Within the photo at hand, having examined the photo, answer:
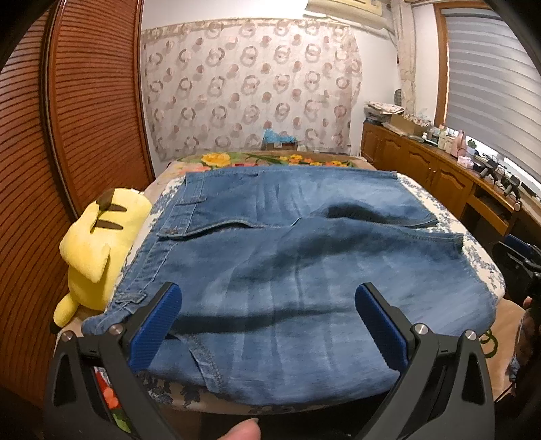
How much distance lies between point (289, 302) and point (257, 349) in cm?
5.4

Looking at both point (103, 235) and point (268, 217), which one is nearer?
point (268, 217)

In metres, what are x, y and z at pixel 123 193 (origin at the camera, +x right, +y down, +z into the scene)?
(-0.449, -0.095, 0.523)

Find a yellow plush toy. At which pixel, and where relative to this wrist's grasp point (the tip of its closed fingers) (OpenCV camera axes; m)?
(98,244), offset (-0.412, 0.013, 0.247)

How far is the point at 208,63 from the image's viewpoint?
151.2 centimetres

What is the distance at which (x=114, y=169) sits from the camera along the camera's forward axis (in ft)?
2.511

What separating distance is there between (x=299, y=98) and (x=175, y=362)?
7.376 ft

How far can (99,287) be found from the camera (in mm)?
346

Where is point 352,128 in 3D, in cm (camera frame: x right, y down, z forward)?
(95.5, -110.7, 207.2)

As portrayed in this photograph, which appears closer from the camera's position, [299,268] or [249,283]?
[249,283]

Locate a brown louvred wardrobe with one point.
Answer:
(85,118)

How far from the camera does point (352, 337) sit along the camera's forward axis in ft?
0.560

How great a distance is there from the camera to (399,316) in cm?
6.9

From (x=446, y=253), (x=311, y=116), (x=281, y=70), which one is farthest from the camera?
(x=311, y=116)

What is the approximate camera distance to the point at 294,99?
1843mm

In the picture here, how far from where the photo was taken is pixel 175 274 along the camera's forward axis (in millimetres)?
206

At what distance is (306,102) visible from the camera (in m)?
1.862

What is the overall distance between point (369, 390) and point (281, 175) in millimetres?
418

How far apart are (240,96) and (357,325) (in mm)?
2137
